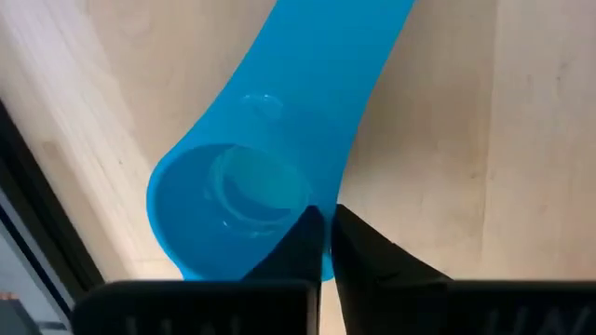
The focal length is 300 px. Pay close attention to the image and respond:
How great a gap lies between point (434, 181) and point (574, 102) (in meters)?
0.048

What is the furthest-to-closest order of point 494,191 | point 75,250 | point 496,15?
point 75,250 → point 494,191 → point 496,15

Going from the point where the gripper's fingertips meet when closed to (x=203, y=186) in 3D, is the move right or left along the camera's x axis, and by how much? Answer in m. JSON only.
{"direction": "left", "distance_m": 0.050}

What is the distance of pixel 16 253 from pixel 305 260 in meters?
0.171

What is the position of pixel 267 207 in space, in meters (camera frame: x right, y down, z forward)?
(-0.014, 0.016, 0.130)

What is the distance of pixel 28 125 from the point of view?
0.139 m

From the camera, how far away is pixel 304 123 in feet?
0.343

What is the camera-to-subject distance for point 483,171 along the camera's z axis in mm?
107

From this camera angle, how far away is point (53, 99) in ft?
0.429

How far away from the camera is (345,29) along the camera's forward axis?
9.9cm

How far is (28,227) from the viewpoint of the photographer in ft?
0.475

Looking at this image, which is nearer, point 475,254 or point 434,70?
point 434,70

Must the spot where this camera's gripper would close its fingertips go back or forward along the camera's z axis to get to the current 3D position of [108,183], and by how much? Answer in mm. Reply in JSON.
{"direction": "forward", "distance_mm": 34}

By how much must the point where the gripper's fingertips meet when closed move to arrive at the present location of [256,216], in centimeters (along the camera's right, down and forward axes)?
(-2.9, 0.1, 2.0)

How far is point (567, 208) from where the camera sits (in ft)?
0.350

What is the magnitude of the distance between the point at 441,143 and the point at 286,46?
0.210 feet

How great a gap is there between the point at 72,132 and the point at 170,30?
71 millimetres

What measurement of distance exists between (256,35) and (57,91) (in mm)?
94

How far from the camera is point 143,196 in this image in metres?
0.143

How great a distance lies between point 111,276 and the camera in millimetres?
173

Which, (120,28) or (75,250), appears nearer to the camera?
(120,28)

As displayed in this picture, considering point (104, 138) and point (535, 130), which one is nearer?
point (535, 130)

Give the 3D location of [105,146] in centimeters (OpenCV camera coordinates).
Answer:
(-8.8, -1.1, 13.5)

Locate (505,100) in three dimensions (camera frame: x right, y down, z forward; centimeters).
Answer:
(6.6, -2.3, 9.7)

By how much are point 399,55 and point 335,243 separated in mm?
64

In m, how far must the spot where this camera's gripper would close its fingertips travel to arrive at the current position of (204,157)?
0.054

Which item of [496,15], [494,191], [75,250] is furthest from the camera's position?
[75,250]
